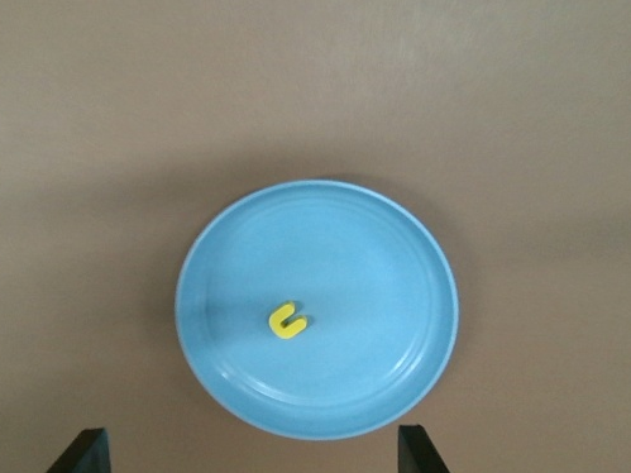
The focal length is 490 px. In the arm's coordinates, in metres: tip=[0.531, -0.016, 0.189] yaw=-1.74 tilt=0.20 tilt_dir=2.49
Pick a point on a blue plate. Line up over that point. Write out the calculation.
Blue plate: at (330, 247)
Spot straight below the gripper: (294, 260)
Error right in the picture ≈ 0.026 m
Error up in the picture ≈ 0.010 m
Picture right, in the arm's axes = (cos(yaw), sin(yaw)) = (cos(-1.74), sin(-1.74)) = (-0.168, -0.986)
Picture up, in the arm's axes = (-sin(yaw), cos(yaw)) = (0.986, -0.168)
Move = error right × picture right + error up × picture up = 0.026 × (-0.168, -0.986) + 0.010 × (0.986, -0.168) = (0.005, -0.027) m
Goal = tip + move = (0.531, -0.016) + (0.005, -0.027) = (0.536, -0.043) m
Distance to move = √(0.005² + (-0.027)²) = 0.027 m
Lined up before the move (within 0.02 m)? 0.027 ≥ 0.02, so no
